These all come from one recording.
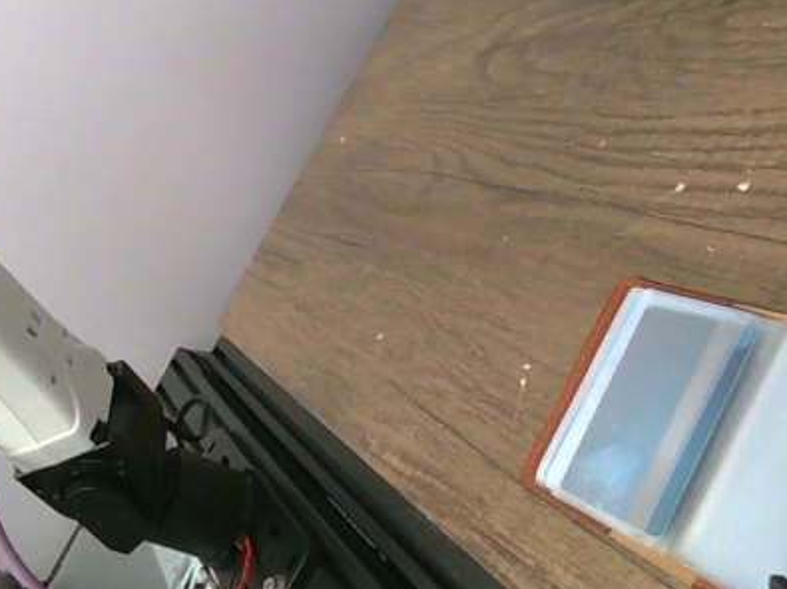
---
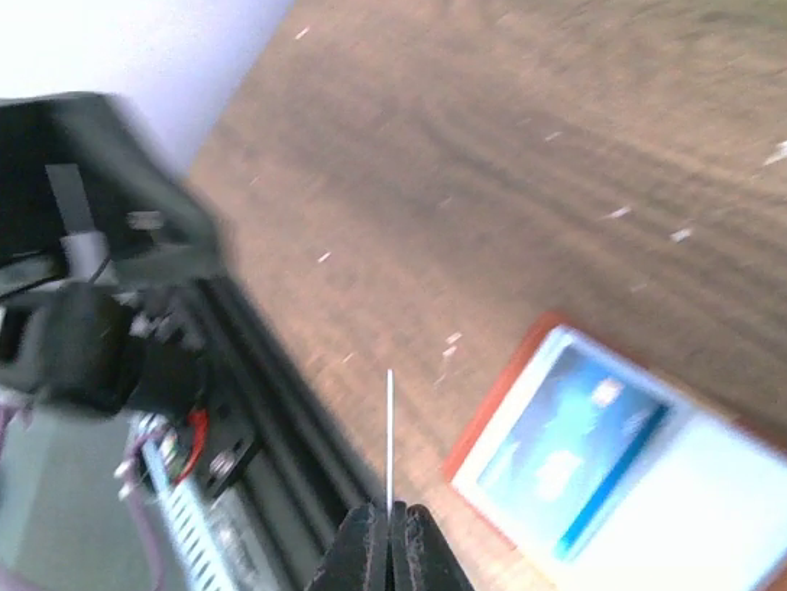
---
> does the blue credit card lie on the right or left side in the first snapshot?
right
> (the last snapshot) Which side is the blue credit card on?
right
